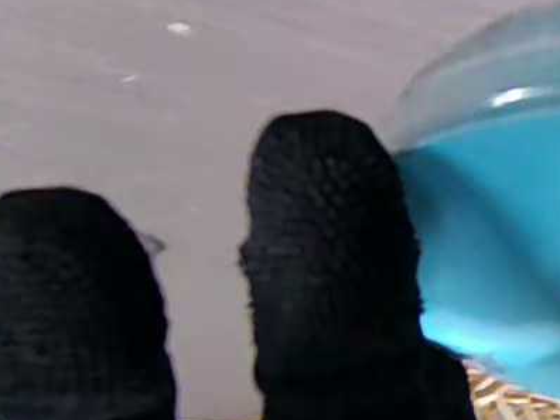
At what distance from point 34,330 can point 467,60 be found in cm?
5.8

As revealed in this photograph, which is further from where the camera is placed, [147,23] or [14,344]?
[147,23]

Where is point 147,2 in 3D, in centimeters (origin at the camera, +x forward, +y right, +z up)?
(20.2, -2.9, 4.8)

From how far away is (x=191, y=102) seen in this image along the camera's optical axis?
9.16 inches

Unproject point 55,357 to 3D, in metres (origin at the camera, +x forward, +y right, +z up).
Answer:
(0.088, -0.023, -0.016)

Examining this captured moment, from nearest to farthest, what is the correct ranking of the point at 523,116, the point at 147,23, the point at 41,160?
the point at 523,116 < the point at 147,23 < the point at 41,160

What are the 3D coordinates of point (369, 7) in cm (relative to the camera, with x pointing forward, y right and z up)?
(19.4, 2.3, 4.9)

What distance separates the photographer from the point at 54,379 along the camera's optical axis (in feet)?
0.29

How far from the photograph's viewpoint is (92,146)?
25.7 cm

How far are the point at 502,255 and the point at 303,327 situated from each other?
33mm

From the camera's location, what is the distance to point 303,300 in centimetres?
8.5

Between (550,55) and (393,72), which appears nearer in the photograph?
(550,55)

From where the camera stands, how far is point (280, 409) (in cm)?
8.6

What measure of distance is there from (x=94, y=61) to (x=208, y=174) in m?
0.06

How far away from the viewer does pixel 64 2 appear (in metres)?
0.20

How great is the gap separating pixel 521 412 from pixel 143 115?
23.6 centimetres

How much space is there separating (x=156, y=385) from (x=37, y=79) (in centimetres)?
15.7

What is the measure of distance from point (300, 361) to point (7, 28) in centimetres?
15.7

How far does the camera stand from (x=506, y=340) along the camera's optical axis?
0.377ft

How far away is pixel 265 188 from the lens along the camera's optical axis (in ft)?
0.29

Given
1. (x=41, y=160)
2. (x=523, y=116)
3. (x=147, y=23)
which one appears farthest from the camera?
(x=41, y=160)

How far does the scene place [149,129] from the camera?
24.7 cm

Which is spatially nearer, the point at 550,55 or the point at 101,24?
the point at 550,55
